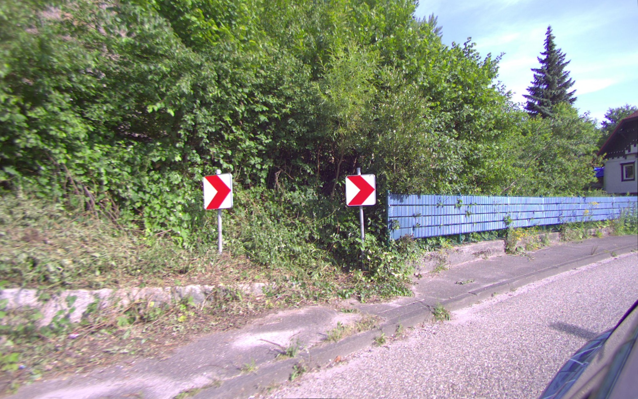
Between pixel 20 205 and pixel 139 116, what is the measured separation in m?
2.01

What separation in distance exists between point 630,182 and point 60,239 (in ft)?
130

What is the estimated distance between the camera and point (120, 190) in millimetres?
4646

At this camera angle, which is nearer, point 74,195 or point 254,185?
point 74,195

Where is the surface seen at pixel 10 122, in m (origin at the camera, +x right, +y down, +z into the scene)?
(-3.62, -0.84, 3.93)

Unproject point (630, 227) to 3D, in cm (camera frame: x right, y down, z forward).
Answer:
(1138, 109, 1187)

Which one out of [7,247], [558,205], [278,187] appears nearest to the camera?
[7,247]

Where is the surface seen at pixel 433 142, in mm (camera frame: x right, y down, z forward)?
(2274, -976, 6306)

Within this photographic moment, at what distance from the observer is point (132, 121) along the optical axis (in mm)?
5126

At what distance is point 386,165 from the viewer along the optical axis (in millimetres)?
6560

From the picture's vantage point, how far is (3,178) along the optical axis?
3.75m

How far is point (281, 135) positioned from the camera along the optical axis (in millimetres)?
6185

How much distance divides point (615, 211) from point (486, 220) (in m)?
7.70

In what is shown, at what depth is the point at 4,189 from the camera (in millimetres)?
4088

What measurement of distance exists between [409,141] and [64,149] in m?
5.07

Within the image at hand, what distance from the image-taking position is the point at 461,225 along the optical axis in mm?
6990

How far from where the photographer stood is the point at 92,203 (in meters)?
4.34

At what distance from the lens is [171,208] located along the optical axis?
5.03 meters

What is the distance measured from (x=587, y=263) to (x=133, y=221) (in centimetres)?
891

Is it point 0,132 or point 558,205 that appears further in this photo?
point 558,205

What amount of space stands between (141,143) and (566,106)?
29.2 m

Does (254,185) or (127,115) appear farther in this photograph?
(254,185)

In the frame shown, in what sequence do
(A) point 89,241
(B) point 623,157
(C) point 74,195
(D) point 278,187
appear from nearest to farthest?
(A) point 89,241 → (C) point 74,195 → (D) point 278,187 → (B) point 623,157
